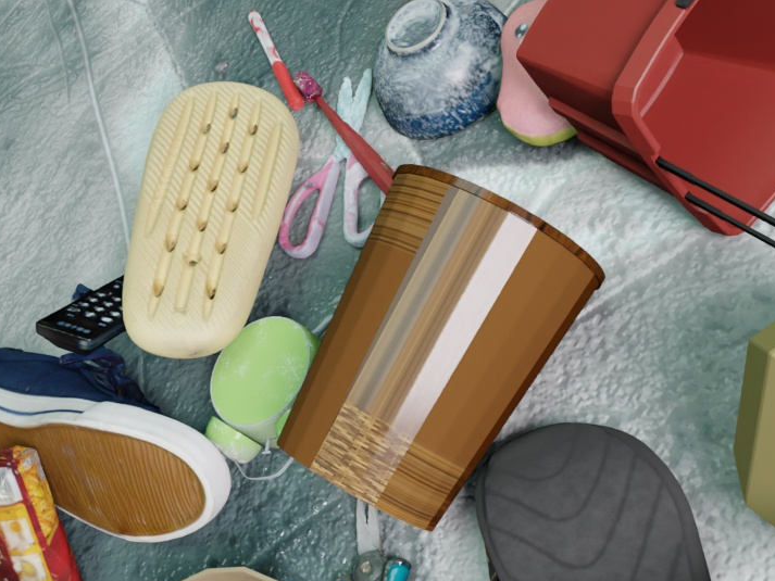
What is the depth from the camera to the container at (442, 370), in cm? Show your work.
Opposite edges: (512, 201), (361, 500)
Real size across the line of sight ≈ 18.7 cm
Apparent size = √((512 − 361)² + (500 − 201)²) = 335 px
Focal length ≈ 1000 px
Distance = focal length × real size / apparent size = 1000 × 18.7 / 335 = 55.8 cm
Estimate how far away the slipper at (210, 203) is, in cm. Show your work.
Opposite edges: (241, 82), (172, 358)
Real size across the line of sight ≈ 20.7 cm
Apparent size = √((241 − 172)² + (358 − 82)²) = 284 px
Distance = focal length × real size / apparent size = 1000 × 20.7 / 284 = 72.9 cm
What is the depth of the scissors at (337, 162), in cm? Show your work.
Opposite edges: (369, 70), (350, 245)
Real size across the line of sight ≈ 13.0 cm
Apparent size = √((369 − 350)² + (245 − 70)²) = 176 px
Distance = focal length × real size / apparent size = 1000 × 13.0 / 176 = 73.9 cm
